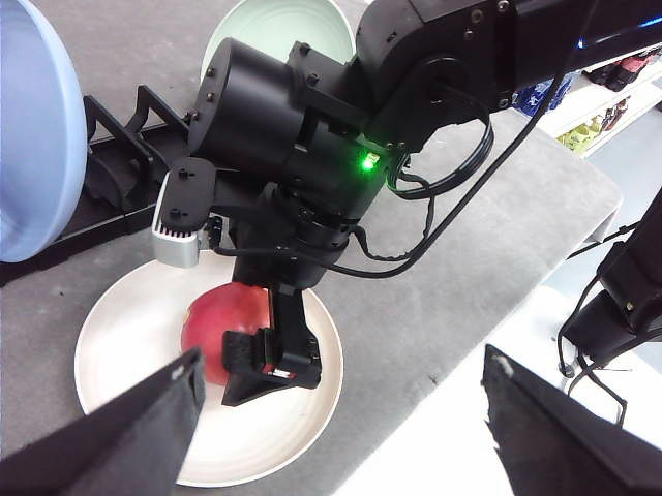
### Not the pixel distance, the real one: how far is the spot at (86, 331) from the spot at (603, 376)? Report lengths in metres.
0.518m.

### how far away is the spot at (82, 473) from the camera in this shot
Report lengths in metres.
0.072m.

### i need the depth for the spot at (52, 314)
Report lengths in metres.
0.375m.

